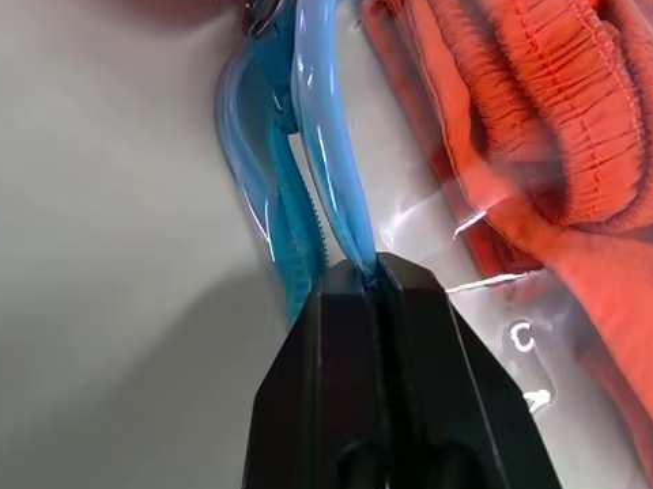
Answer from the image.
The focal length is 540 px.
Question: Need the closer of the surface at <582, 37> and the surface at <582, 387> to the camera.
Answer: The surface at <582, 37>

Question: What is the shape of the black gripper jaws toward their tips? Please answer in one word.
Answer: Tapered

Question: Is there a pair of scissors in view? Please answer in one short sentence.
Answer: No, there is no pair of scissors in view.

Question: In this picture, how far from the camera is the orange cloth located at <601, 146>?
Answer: 4.9 inches

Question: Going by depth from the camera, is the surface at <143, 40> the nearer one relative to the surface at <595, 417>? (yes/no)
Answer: Yes

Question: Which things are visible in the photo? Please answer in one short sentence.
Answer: The photo shows a black gripper, a glossy blue item with a zipper, folded orange fabric, clear plastic and a pale surface.

